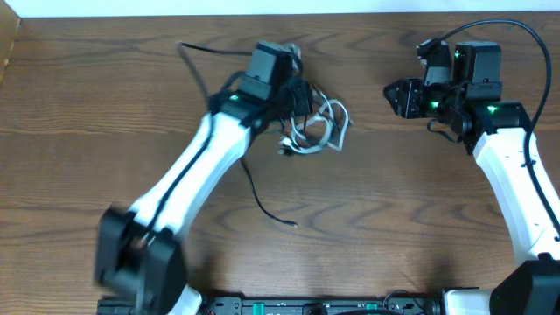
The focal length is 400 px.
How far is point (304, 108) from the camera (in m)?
0.699
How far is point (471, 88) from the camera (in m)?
0.570
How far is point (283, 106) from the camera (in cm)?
66.8
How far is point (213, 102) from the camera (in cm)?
55.5
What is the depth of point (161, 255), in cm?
42.3
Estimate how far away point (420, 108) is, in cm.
68.3
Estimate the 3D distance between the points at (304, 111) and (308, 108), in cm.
0.9
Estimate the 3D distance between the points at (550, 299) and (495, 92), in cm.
29.4
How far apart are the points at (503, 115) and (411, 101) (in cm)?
17.3
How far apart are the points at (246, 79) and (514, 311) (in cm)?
45.0
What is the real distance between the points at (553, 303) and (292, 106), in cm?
45.3
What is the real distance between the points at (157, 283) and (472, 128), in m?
0.446
